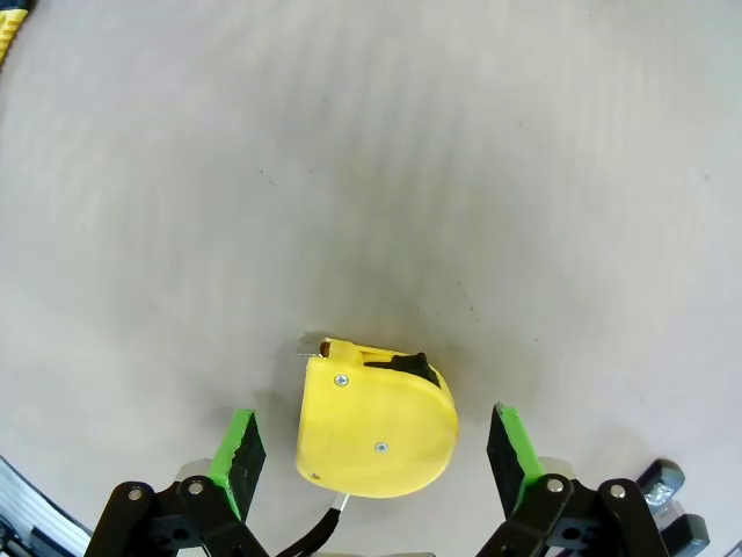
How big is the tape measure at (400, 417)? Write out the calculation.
Actual span ≈ 5.2 cm
Edges: (300, 415), (456, 419)
Span in the image = √((456 − 300)² + (419 − 415)²) = 156 px
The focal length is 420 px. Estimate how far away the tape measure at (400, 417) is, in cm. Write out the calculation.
Depth = focal length × actual span / span in the image = 420 × 5.2 / 156 = 14.0 cm
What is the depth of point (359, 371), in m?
0.130
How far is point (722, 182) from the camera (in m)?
0.129
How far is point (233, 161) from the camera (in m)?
0.129
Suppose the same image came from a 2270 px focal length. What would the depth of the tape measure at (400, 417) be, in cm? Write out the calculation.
Depth = focal length × actual span / span in the image = 2270 × 5.2 / 156 = 75.7 cm
